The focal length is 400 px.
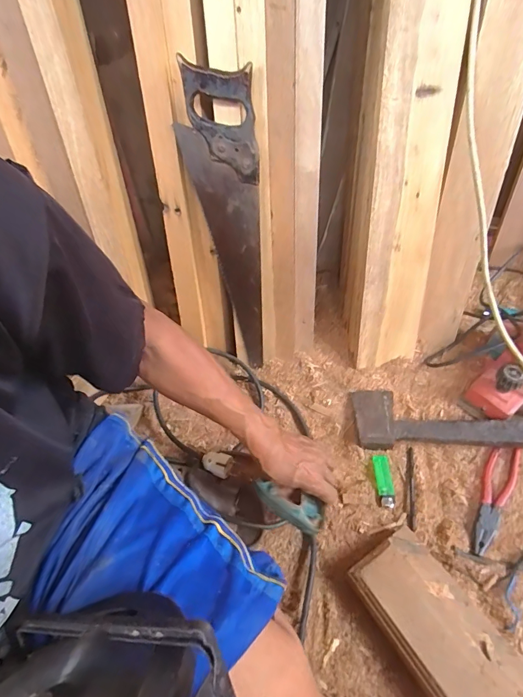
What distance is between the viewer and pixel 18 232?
0.744ft

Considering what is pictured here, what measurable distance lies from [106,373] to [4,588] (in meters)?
0.180

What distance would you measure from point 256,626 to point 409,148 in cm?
63.5

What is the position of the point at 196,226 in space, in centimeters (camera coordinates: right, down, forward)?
(-10.2, -19.3, 63.3)

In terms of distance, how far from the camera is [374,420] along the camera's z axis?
0.705 meters

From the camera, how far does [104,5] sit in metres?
0.813

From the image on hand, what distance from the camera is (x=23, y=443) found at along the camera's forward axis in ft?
0.929

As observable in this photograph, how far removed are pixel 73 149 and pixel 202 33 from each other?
216 millimetres

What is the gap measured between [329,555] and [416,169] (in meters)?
0.601

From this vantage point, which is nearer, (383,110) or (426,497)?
(383,110)

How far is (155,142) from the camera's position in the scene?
55.8cm

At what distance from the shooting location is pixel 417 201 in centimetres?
62.8

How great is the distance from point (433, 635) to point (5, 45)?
859 millimetres

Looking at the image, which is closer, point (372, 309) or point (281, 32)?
point (281, 32)

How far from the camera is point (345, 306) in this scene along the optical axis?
823 millimetres

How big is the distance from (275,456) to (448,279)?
0.486 meters

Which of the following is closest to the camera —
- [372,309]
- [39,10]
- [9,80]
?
[39,10]

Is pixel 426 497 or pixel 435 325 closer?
pixel 426 497

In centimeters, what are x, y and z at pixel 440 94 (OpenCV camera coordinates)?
(25.6, -36.4, 57.4)

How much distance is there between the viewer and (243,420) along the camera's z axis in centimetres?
52.4

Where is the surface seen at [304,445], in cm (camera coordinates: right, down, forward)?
(6.1, 14.0, 57.3)

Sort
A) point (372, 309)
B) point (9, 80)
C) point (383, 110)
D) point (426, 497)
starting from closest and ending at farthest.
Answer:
point (9, 80), point (383, 110), point (426, 497), point (372, 309)

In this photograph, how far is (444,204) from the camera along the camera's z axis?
0.692m
